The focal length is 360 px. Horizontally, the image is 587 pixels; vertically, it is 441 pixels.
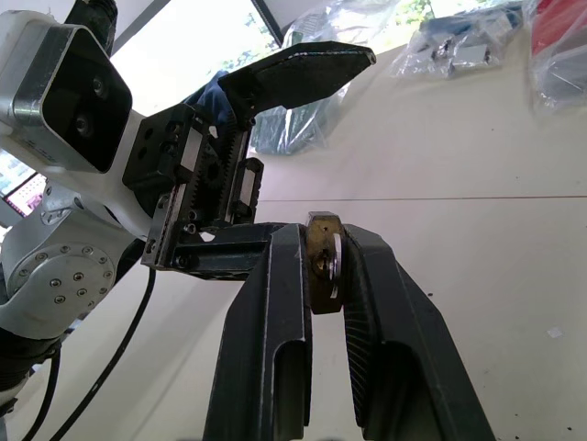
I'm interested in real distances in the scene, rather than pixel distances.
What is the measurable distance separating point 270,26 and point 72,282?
0.810m

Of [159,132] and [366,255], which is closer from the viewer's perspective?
[366,255]

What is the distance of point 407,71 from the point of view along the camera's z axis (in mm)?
456

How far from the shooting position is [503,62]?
368mm

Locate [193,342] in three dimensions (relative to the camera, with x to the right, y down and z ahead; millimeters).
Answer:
(-93, 119, 351)

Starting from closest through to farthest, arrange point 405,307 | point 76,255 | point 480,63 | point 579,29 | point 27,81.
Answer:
point 405,307 → point 27,81 → point 76,255 → point 579,29 → point 480,63

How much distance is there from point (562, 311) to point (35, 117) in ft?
0.780

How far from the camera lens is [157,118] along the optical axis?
156mm

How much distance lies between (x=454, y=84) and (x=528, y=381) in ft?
1.085

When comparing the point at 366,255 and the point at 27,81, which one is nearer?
the point at 366,255

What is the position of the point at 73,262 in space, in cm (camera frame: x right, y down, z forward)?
(-11.8, 2.3, 19.8)

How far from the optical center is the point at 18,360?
7.94 inches

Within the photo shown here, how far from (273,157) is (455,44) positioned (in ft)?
0.941

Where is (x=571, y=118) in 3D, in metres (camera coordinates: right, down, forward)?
(0.208, -0.074, 0.261)

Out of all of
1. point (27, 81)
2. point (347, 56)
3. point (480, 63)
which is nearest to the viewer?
point (27, 81)

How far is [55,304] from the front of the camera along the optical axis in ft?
0.649

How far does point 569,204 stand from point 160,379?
1.166 ft

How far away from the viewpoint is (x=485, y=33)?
400mm

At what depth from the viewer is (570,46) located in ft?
0.908

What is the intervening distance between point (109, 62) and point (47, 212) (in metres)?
0.102

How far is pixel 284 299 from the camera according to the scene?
6.6 cm

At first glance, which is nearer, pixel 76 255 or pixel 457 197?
pixel 76 255

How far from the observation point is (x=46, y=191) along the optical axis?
0.197m
